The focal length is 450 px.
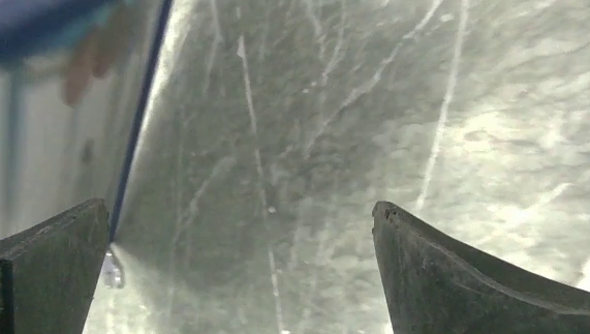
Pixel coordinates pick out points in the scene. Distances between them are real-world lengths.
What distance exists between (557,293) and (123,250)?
629 millimetres

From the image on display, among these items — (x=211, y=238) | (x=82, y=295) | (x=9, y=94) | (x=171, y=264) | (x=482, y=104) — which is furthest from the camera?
(x=171, y=264)

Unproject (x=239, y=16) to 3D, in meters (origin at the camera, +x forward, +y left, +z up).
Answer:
(0.443, 0.057, 0.152)

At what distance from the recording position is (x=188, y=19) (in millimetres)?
492

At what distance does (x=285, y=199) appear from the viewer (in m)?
0.431

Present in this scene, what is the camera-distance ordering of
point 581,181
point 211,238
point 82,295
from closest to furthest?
point 82,295
point 581,181
point 211,238

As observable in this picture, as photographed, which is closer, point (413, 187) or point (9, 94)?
point (9, 94)

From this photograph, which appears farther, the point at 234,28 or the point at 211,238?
the point at 211,238

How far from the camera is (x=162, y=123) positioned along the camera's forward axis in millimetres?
541

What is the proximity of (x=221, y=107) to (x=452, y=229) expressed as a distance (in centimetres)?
25.9

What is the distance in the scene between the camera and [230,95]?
1.515 ft

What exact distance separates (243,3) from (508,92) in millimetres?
259

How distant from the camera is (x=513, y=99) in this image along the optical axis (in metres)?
0.304

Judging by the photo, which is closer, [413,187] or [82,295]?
[82,295]

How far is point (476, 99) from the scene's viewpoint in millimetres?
317

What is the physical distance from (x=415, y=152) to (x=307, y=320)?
19.5 cm

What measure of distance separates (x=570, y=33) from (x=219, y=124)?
31.8 centimetres

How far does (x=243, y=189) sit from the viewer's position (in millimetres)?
465

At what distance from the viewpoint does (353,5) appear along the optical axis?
0.365 m

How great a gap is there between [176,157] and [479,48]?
353 millimetres

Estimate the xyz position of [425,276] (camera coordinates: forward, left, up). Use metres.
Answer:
(0.106, -0.029, -0.025)

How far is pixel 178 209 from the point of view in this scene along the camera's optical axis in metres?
0.539

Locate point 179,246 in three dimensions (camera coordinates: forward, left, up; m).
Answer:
(0.544, 0.144, -0.098)
